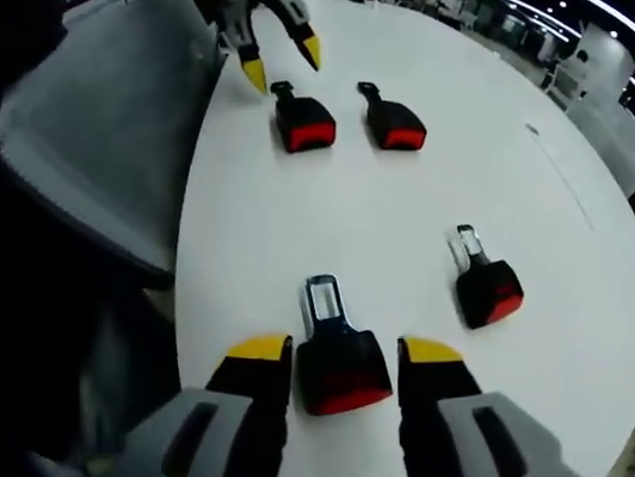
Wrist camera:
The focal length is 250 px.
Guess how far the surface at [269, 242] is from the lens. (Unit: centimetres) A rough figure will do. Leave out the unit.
19
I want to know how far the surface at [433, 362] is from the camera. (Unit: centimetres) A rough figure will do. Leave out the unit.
8
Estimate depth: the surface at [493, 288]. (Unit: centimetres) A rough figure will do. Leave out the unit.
15
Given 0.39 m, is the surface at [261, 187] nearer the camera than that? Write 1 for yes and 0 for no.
1
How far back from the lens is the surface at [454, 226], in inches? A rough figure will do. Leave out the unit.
8
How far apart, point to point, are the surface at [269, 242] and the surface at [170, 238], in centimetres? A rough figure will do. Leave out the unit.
9
